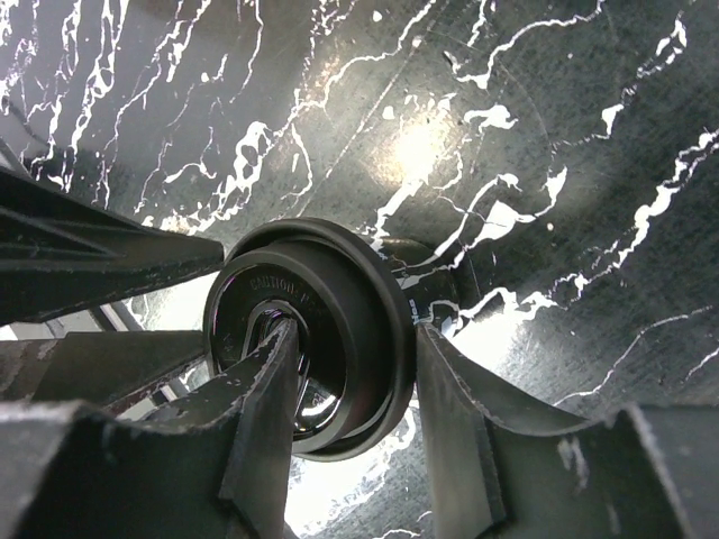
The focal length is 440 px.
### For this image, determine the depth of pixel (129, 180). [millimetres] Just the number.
337

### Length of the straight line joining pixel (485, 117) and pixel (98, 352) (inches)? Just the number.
7.5

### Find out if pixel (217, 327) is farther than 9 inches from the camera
no

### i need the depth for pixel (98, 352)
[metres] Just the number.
0.158

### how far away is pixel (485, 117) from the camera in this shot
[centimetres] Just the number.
20.6

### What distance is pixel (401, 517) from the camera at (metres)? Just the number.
0.265

